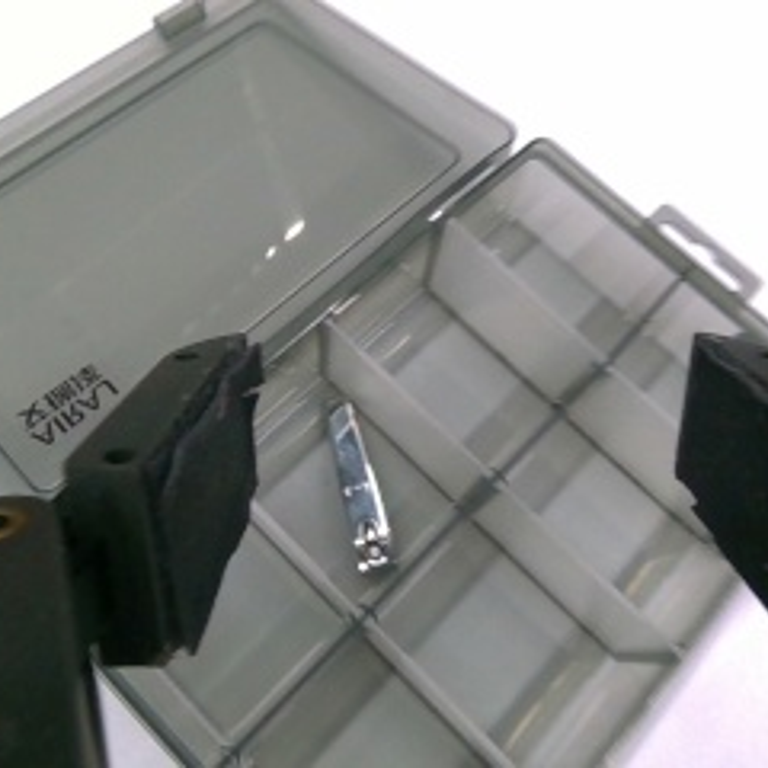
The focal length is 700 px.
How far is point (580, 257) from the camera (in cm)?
25.2
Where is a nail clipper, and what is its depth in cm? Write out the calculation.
Position in the image: (360, 510)
Endpoints: (342, 404), (377, 567)
Apparent size = √((377 − 342)² + (567 − 404)²) = 167 px
True size ≈ 5.2 cm
Distance = focal length × true size / apparent size = 700 × 5.2 / 167 = 21.8 cm
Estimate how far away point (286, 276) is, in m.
0.233
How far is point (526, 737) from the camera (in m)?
0.198
